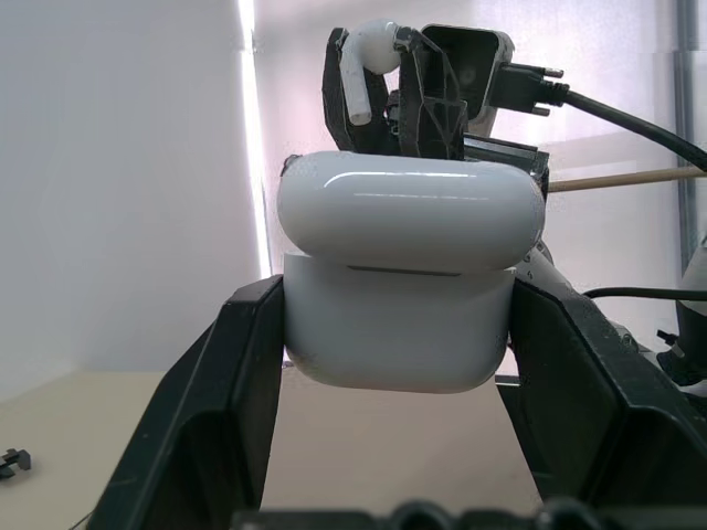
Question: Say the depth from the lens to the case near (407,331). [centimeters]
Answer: 9 centimeters

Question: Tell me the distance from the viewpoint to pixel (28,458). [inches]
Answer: 18 inches

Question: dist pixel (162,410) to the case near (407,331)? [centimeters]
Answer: 5 centimeters

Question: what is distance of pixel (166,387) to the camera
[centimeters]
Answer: 6 centimeters

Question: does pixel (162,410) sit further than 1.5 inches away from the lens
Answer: Yep

